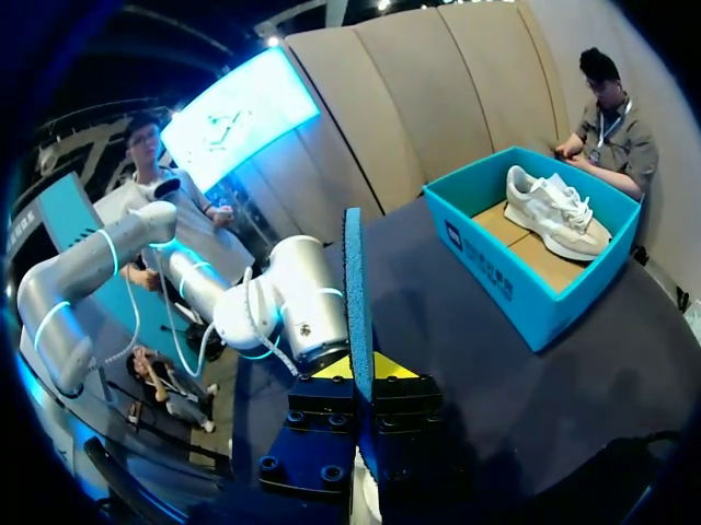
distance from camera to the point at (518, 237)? 42.3 centimeters
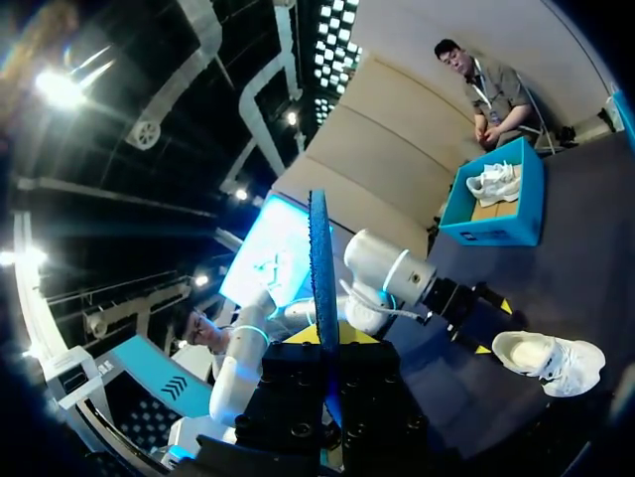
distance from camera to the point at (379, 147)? 224.4 centimeters
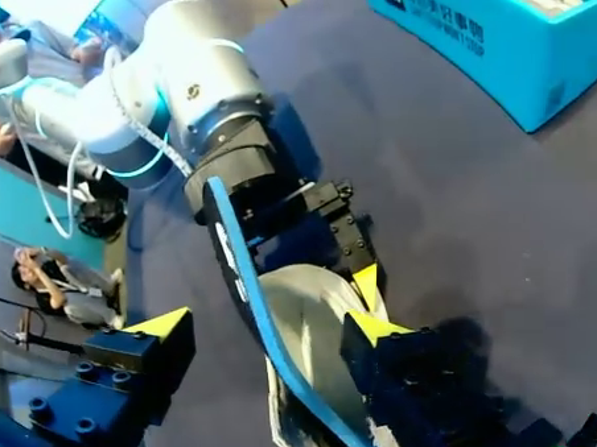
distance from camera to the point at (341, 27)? 40.6 centimeters
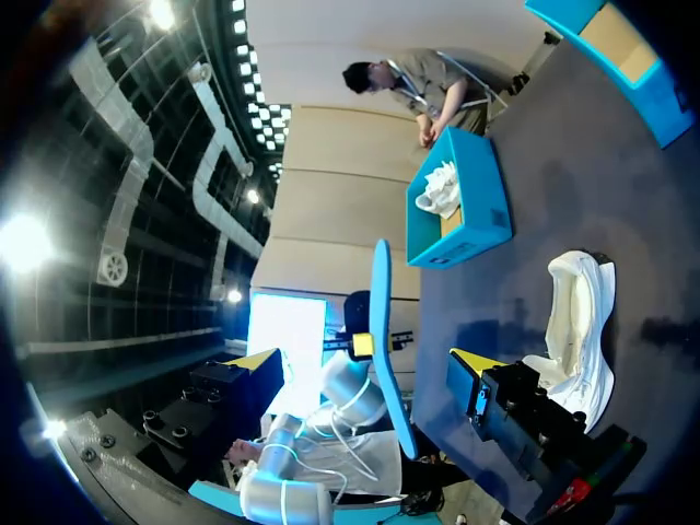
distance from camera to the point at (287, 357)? 170.9 centimeters
